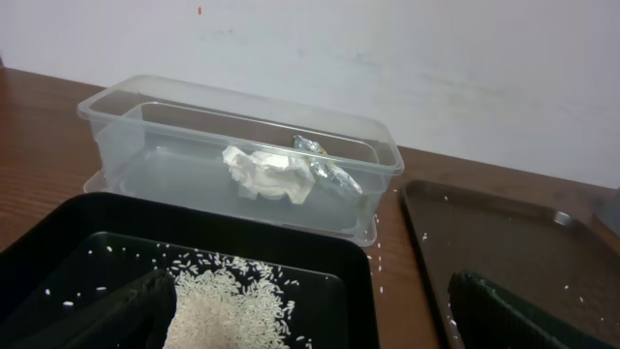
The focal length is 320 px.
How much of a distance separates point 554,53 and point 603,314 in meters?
0.441

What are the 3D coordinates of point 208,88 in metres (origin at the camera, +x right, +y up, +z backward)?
(-0.134, 0.112, -0.404)

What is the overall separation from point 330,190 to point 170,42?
1.367 feet

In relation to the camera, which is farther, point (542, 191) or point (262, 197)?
point (542, 191)

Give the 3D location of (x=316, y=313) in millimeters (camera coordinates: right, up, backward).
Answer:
(3, -120, -271)

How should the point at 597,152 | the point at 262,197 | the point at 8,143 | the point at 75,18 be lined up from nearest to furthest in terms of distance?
the point at 262,197, the point at 8,143, the point at 75,18, the point at 597,152

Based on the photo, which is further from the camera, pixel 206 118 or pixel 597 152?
pixel 597 152

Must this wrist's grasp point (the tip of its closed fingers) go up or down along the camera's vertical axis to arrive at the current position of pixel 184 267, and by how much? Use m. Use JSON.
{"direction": "down", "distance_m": 0.049}

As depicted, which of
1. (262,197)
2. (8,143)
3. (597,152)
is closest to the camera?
(262,197)

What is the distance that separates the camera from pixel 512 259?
0.392 m

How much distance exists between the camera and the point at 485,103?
599 millimetres

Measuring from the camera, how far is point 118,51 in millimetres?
551

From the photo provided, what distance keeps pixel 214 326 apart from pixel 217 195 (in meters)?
0.130

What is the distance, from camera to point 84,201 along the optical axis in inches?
10.93

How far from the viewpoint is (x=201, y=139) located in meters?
0.291

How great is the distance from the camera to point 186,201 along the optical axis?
13.09 inches

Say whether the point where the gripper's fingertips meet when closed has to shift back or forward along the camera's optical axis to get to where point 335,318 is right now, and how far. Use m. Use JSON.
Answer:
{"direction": "forward", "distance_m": 0.176}

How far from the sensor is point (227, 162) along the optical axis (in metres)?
0.310

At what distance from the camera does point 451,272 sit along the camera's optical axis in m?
0.350

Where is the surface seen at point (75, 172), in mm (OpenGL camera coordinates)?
(-280, 4, -366)

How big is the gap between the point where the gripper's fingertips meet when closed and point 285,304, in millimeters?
195

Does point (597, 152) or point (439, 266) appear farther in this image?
point (597, 152)

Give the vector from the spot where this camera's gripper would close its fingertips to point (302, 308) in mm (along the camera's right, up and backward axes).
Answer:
(-8, -82, -177)

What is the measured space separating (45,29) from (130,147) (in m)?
0.429

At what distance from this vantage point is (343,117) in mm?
426

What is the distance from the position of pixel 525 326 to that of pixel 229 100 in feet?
1.313

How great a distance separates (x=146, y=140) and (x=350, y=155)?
0.246 metres
